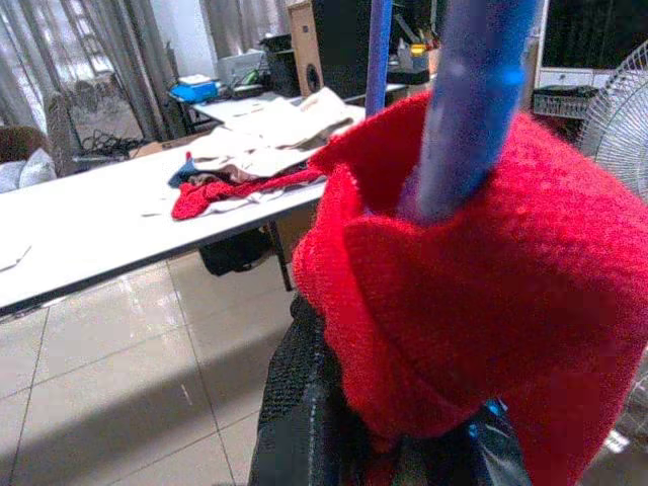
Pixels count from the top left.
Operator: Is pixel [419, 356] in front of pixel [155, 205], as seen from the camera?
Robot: yes
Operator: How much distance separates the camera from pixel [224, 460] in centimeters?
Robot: 102.9
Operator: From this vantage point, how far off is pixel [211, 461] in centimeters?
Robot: 102.9
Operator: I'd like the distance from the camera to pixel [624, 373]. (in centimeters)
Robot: 7.4
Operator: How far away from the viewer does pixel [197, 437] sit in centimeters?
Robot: 108.8
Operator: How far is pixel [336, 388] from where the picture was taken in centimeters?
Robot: 6.3
